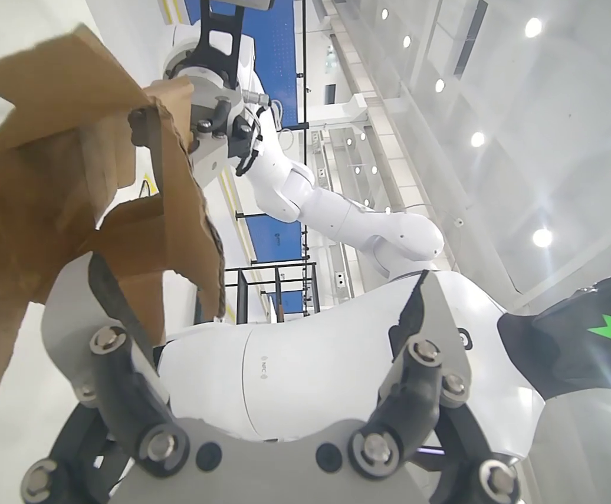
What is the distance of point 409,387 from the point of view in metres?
0.074

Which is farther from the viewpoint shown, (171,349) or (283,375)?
(171,349)

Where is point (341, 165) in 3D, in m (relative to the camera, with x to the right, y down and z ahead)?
(0.802, -1.933, 6.457)

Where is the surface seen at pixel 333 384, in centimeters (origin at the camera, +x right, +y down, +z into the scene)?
(4.4, 20.5, 43.8)

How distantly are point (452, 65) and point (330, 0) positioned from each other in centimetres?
372.6

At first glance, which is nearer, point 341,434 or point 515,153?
point 341,434

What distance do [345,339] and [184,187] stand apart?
41.3 centimetres

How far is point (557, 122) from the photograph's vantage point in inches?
135.35

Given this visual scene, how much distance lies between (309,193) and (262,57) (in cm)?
274.9

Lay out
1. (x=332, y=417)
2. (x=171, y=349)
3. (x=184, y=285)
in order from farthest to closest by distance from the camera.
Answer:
(x=184, y=285)
(x=171, y=349)
(x=332, y=417)

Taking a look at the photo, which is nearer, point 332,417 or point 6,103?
point 6,103

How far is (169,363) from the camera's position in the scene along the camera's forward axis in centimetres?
52.8

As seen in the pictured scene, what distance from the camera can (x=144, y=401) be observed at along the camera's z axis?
0.061 metres

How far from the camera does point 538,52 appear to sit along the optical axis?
3.464 metres

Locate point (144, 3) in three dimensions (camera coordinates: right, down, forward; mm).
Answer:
(-1172, -1849, 1886)

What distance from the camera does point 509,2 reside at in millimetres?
3613

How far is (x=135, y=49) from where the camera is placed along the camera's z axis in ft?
5.695

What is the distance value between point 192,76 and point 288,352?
422 mm

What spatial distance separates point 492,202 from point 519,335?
4.750 metres

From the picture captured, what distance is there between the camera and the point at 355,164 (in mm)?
6470

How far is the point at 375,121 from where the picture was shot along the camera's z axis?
20.171 ft

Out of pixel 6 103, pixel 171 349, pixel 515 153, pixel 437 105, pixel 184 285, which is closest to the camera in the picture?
pixel 6 103

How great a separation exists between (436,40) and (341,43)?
7.923 feet
